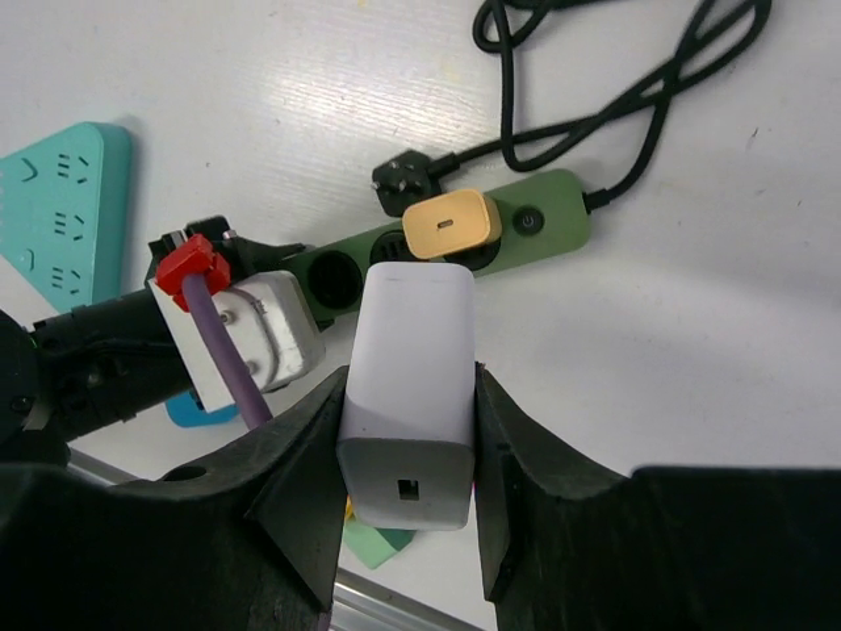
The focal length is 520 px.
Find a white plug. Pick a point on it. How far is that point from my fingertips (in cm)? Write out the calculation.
Where the fingertips would meet: pixel (412, 377), depth ≈ 14.9 cm
White plug: pixel (404, 450), depth ≈ 11.4 cm
Forward = object depth - fingertip depth = 11.4 - 14.9 = -3.5 cm
Right of the fingertips ≈ -0.1 cm
Down from the fingertips ≈ 1.2 cm
Total distance = √(forward² + right² + down²) = √((-3.5)² + (-0.1)² + 1.2²) = 3.7 cm
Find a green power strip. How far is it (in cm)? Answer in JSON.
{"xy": [544, 216], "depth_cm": 28.4}
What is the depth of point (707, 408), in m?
0.308
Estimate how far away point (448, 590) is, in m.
0.386
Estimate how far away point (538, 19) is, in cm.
28.7
